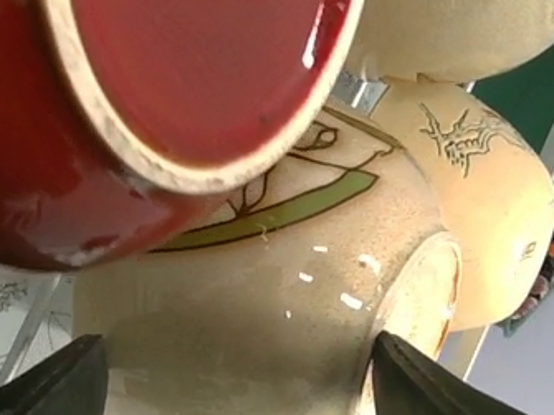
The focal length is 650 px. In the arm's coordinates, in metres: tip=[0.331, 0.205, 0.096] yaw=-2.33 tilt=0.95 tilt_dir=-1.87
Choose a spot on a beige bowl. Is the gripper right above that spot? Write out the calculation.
Beige bowl: pixel (240, 328)
Going straight down, the gripper lands at: (237, 348)
Offset right in the image ≈ -0.007 m
Offset up in the image ≈ 0.013 m
Image right, in the arm's axes = (cos(yaw), sin(yaw)) = (cos(-2.33), sin(-2.33)) = (-0.688, -0.725)
Image up, in the arm's axes = (-sin(yaw), cos(yaw)) = (0.725, -0.688)
Move = offset right × image right + offset up × image up = -0.007 × (-0.688, -0.725) + 0.013 × (0.725, -0.688) = (0.014, -0.004) m
New position = tip + move = (0.331, 0.205) + (0.014, -0.004) = (0.345, 0.201) m
Length of the move = √(0.014² + (-0.004)²) = 0.015 m
Lined up (within 0.02 m)? 0.015 < 0.02, so yes
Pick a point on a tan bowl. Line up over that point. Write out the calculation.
Tan bowl: pixel (495, 187)
Going straight down, the gripper lands at: (237, 348)
Offset right in the image ≈ 0.132 m
Offset up in the image ≈ 0.001 m
Image right, in the arm's axes = (cos(yaw), sin(yaw)) = (cos(-2.33), sin(-2.33)) = (-0.688, -0.725)
Image up, in the arm's axes = (-sin(yaw), cos(yaw)) = (0.725, -0.688)
Move = offset right × image right + offset up × image up = 0.132 × (-0.688, -0.725) + 0.001 × (0.725, -0.688) = (-0.090, -0.096) m
New position = tip + move = (0.331, 0.205) + (-0.090, -0.096) = (0.241, 0.109) m
Length of the move = √((-0.090)² + (-0.096)²) = 0.132 m
Already lined up (within 0.02 m)? 0.132 ≥ 0.02, so no
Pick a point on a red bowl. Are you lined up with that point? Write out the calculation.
Red bowl: pixel (35, 60)
Going straight down, the gripper lands at: (237, 348)
Offset right in the image ≈ -0.060 m
Offset up in the image ≈ 0.077 m
Image right, in the arm's axes = (cos(yaw), sin(yaw)) = (cos(-2.33), sin(-2.33)) = (-0.688, -0.725)
Image up, in the arm's axes = (-sin(yaw), cos(yaw)) = (0.725, -0.688)
Move = offset right × image right + offset up × image up = -0.060 × (-0.688, -0.725) + 0.077 × (0.725, -0.688) = (0.097, -0.009) m
New position = tip + move = (0.331, 0.205) + (0.097, -0.009) = (0.428, 0.196) m
Length of the move = √(0.097² + (-0.009)²) = 0.097 m
Lined up (within 0.02 m)? 0.097 ≥ 0.02, so no
